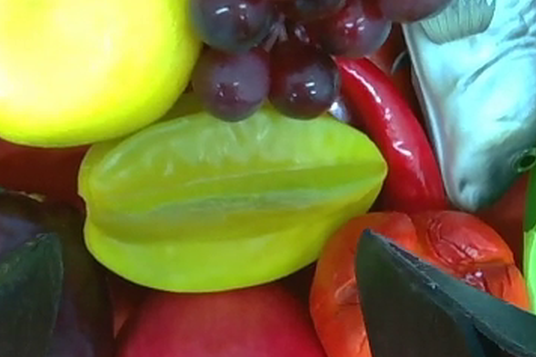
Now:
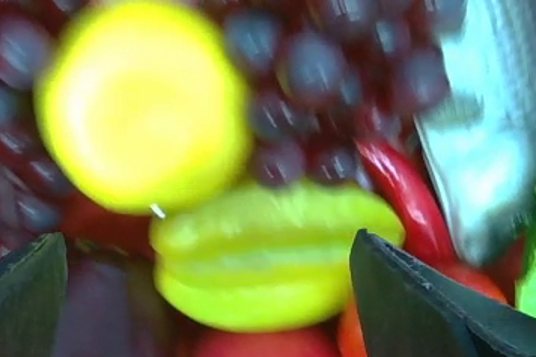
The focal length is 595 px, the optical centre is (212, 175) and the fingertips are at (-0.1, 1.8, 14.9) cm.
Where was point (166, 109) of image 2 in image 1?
[79, 3]
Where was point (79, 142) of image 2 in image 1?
out of view
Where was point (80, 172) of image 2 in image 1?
out of view
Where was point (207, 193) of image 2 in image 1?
[140, 121]
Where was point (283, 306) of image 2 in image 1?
[241, 263]
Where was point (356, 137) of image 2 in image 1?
[331, 49]
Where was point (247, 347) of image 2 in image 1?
[196, 312]
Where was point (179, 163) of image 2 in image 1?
[102, 81]
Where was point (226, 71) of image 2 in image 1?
out of view
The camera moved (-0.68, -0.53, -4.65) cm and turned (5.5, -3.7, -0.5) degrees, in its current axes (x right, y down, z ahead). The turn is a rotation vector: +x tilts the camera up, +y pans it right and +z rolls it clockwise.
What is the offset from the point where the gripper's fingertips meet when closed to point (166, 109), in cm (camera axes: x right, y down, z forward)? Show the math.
Same point in image 1: (79, 3)
Lens distortion: small
Without the rotation = (79, 3) rotated by (-5.5, 3.7, 0.5) degrees = (123, 64)
Shift in y = 64 - 109 = -45 px
Pixels from centre = 64 - 175 = -111 px
Depth = (focal length * move down - pixels from centre * move ahead) / shift = (595 * (-0.53) - (-111) * (-4.65)) / (-45) = (-315.35 - 516.15) / (-45) = -831.5 / (-45) = 18.5 cm
Right of the camera = (x - centre x) * depth / focal length = (166 - 212) * 18.5 / 595 = -1.4 cm
Down from the camera = (y - centre y) * depth / focal length = (109 - 175) * 18.5 / 595 = -2.1 cm
Offset = (right, down, depth) - fingertips = (-1.4, -2.1, 18.5) - (-0.1, 1.8, 14.9) = (-1.3, -3.9, 3.6) cm
Between the fingers? no
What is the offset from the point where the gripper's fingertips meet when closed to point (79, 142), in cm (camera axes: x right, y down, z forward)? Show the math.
Same point in image 1: out of view, so can't triangulate
Estimated depth ≈ 18.9 cm
Right of the camera = (x - centre x) * depth / focal length = (79 - 212) * 18.9 / 595 = -4.2 cm
Down from the camera = (y - centre y) * depth / focal length = (142 - 175) * 18.9 / 595 = -1.0 cm
Offset = (right, down, depth) - fingertips = (-4.2, -1.0, 18.9) - (-0.1, 1.8, 14.9) = (-4.1, -2.8, 4.0) cm
Between the fingers? no
